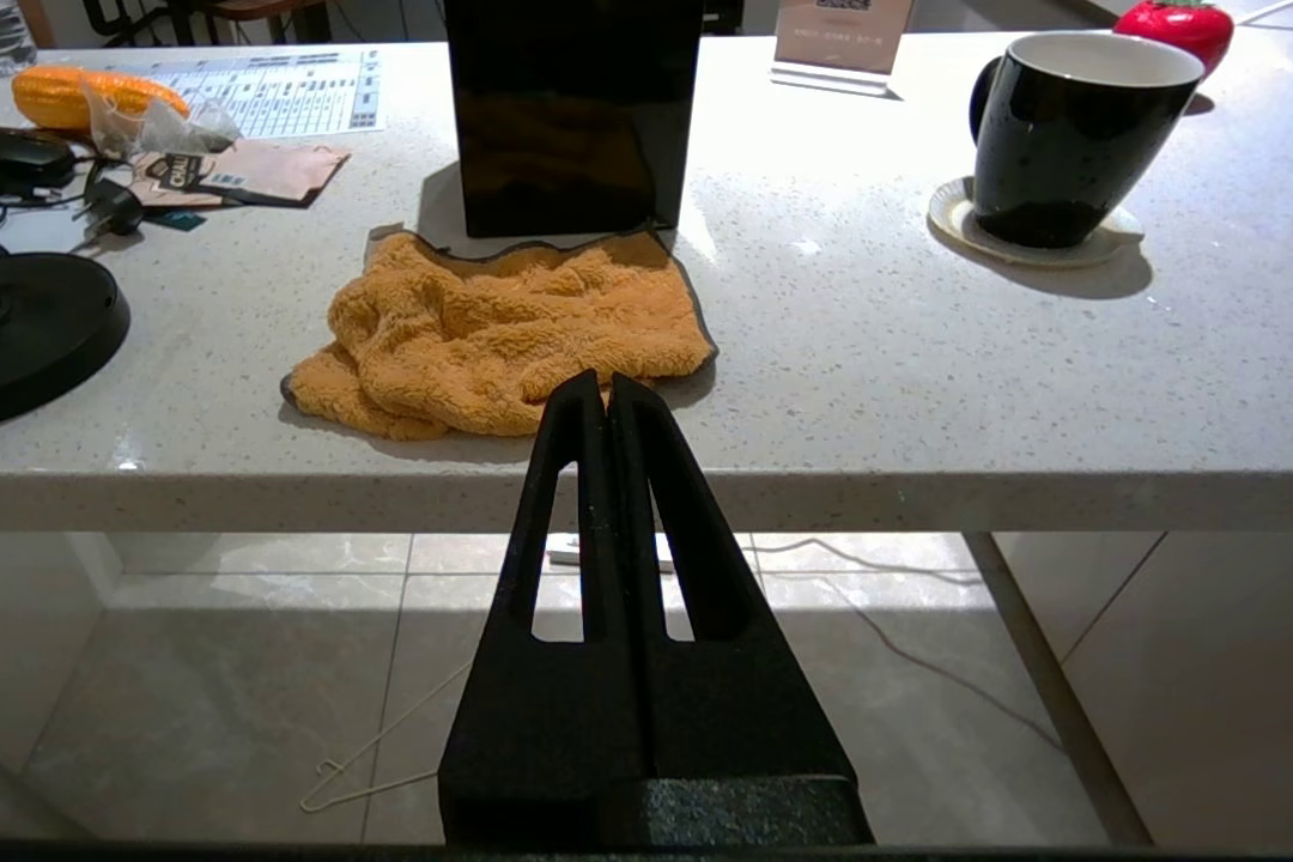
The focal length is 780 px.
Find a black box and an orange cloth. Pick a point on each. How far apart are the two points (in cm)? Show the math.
Black box: at (571, 115), depth ≈ 43.8 cm
Orange cloth: at (501, 341), depth ≈ 35.7 cm
Gap in the image plane ≈ 14.0 cm
Depth gap = 43.8 - 35.7 = 8.1 cm
Distance = √(gap in the image plane² + depth gap²) = √(14.0² + 8.1²) = 16.2 cm
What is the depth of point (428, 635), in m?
1.406
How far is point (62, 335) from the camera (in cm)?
38.6
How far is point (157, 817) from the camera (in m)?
1.196
